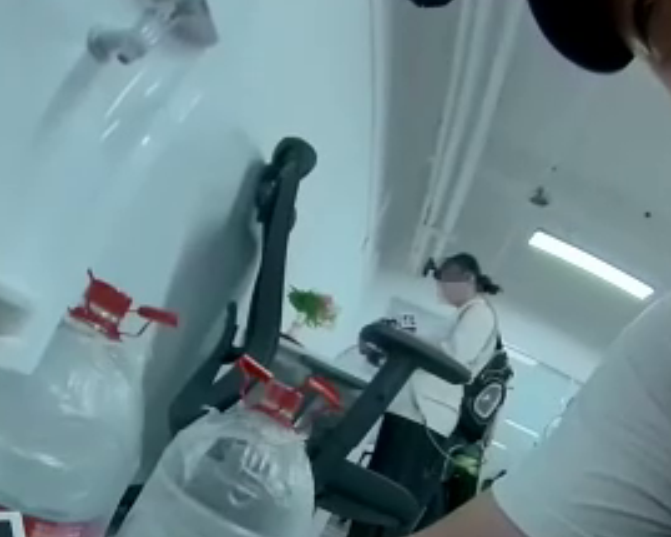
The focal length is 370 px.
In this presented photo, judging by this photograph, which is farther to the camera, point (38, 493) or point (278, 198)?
point (278, 198)

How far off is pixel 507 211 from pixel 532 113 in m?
1.015

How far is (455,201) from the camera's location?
3.597m

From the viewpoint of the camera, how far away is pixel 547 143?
3072mm

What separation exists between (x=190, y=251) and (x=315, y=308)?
0.807 metres

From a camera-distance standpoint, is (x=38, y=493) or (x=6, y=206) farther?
(x=38, y=493)

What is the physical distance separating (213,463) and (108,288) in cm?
27.1

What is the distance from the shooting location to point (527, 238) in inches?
151.78

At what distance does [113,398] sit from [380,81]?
7.347 ft

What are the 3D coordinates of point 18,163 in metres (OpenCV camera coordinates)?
(-0.209, -0.087, 0.206)

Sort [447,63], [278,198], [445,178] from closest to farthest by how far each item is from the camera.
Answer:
[278,198] → [447,63] → [445,178]

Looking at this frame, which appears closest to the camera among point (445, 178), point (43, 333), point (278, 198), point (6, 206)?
point (6, 206)

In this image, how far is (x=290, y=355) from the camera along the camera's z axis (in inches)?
49.60

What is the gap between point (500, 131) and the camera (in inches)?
123.50

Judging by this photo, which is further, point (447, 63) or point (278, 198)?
point (447, 63)

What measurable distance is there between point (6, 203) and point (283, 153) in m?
0.856

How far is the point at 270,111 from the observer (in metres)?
1.102

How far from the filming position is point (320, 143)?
158.8 cm

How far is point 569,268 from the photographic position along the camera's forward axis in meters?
3.883

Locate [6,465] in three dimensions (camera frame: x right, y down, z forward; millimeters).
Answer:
(-319, 182, 241)

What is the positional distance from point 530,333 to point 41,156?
530.0 centimetres

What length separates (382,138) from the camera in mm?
2644

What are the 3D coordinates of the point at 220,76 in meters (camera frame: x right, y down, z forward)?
(-0.232, -0.441, 0.815)
